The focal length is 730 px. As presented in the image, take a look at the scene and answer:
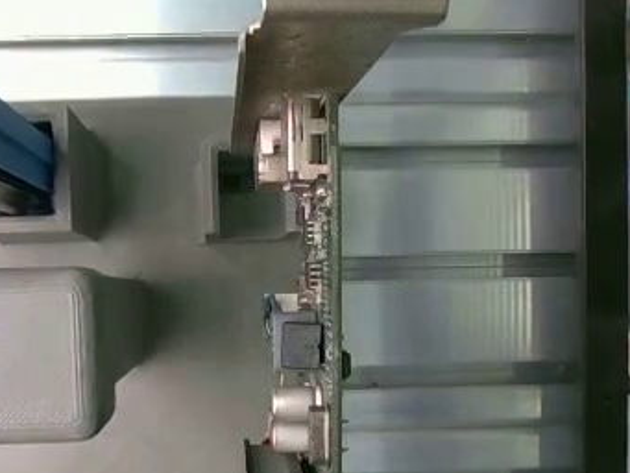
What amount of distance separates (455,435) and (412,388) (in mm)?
23

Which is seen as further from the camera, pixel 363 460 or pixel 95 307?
pixel 363 460

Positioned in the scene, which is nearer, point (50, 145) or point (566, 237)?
point (50, 145)

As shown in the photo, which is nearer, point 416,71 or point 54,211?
point 54,211

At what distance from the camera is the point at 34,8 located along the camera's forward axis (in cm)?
25.9

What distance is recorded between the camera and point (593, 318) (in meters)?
0.26

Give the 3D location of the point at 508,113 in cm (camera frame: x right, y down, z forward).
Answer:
(6.8, -4.3, 27.3)

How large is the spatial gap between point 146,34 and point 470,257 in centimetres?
14.0

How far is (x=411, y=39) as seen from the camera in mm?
271

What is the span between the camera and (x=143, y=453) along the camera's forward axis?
24.9 centimetres

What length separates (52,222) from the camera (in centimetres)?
21.1

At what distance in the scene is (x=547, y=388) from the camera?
26.9 cm

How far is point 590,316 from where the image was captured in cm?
25.7

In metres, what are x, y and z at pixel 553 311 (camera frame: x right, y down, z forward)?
(0.086, 0.028, 0.271)

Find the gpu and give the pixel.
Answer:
(318, 263)

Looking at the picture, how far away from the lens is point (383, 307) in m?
0.27

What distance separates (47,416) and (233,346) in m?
0.14

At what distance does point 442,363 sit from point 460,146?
0.08 m
